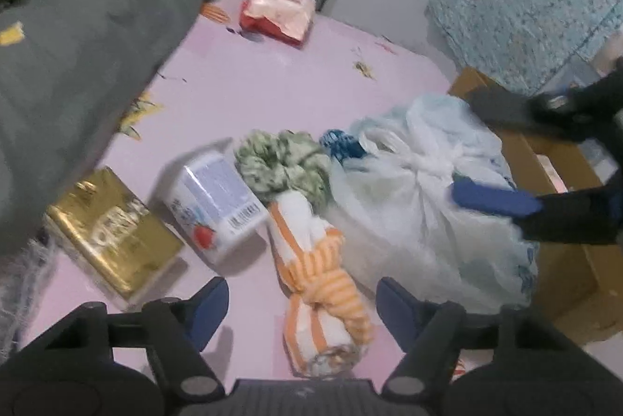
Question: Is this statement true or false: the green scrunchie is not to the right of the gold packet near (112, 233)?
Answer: false

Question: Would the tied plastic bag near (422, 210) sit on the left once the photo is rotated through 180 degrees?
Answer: yes

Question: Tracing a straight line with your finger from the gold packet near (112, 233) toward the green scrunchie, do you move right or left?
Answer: right

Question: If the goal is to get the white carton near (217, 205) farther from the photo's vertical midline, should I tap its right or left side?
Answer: right

